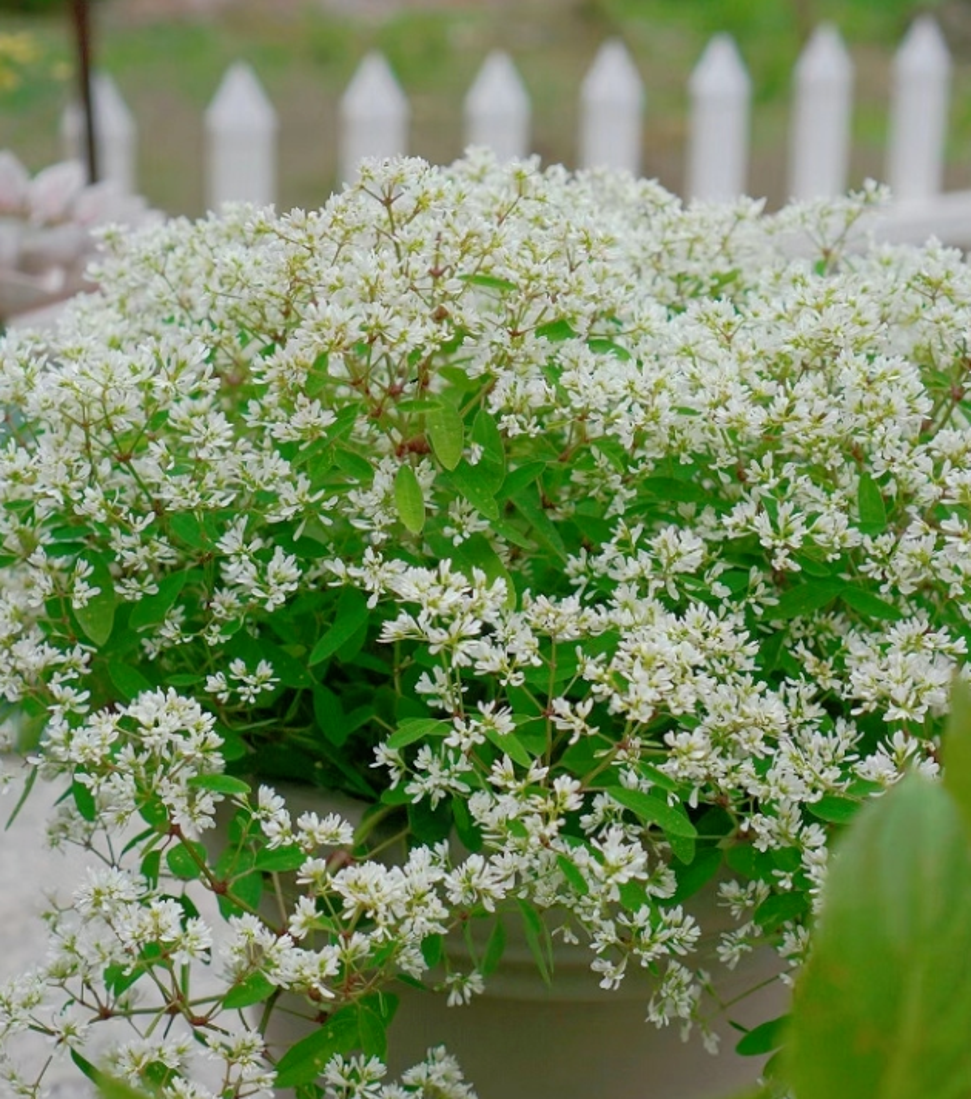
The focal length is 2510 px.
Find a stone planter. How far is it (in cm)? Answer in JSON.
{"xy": [564, 1021], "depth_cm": 86.0}
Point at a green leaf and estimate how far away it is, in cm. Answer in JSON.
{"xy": [97, 603], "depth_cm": 81.9}
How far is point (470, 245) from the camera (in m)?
0.82
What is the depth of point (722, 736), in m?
0.78
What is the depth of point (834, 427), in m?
0.81
